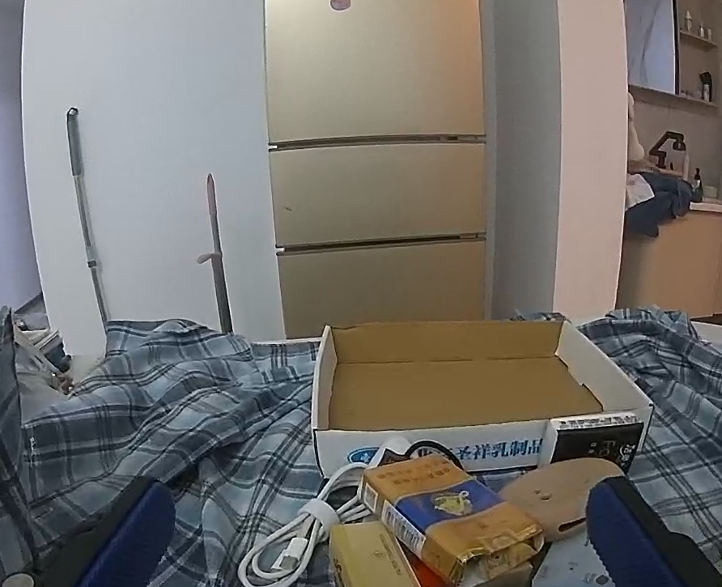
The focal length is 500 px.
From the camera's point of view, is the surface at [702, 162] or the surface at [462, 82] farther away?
The surface at [702, 162] is further away.
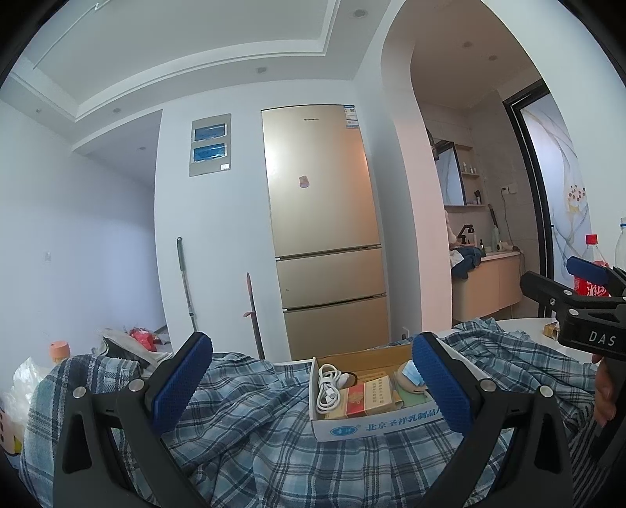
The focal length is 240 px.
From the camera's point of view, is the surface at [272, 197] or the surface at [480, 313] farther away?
The surface at [480, 313] is further away.
